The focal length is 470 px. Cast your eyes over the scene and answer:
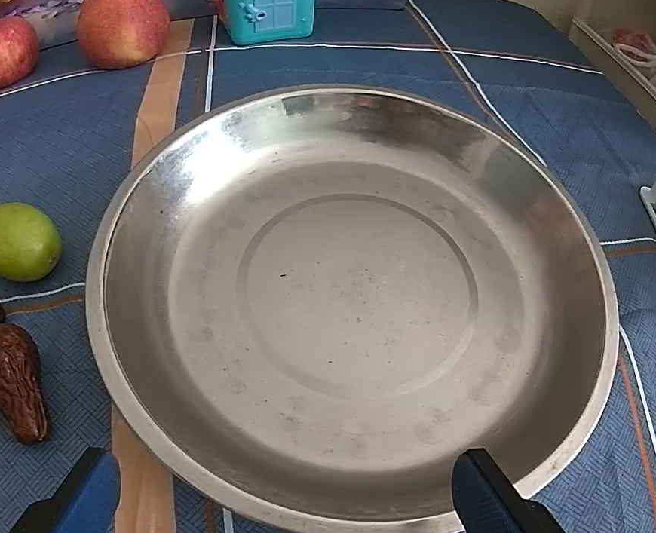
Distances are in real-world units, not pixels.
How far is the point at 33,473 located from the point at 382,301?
172 millimetres

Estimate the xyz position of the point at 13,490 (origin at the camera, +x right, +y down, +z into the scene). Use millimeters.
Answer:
(-130, 90, 142)

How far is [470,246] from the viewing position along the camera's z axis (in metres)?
0.231

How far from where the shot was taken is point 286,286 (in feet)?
0.689

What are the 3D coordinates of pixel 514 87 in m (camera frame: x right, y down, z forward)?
(0.153, -0.149, 0.337)

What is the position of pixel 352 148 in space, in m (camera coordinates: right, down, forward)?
(0.015, -0.068, 0.261)

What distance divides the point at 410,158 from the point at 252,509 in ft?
0.669

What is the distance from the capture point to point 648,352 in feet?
0.657

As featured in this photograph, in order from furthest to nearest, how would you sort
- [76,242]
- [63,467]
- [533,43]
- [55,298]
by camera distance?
1. [533,43]
2. [76,242]
3. [55,298]
4. [63,467]

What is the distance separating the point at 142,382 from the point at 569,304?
18.8 centimetres

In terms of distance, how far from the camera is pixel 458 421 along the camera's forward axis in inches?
6.92

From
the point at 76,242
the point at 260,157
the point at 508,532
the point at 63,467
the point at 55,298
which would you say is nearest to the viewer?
the point at 508,532

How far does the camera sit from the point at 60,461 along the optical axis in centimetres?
15.3

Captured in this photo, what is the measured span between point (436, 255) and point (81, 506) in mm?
192

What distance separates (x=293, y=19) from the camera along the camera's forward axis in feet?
1.127

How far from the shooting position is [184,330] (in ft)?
0.629

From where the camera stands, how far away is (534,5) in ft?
1.590

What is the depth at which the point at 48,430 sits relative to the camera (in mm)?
154

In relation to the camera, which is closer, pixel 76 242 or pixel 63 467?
pixel 63 467

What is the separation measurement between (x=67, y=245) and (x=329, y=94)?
0.166m

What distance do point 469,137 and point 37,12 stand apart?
1.335ft

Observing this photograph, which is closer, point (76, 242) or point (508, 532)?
point (508, 532)
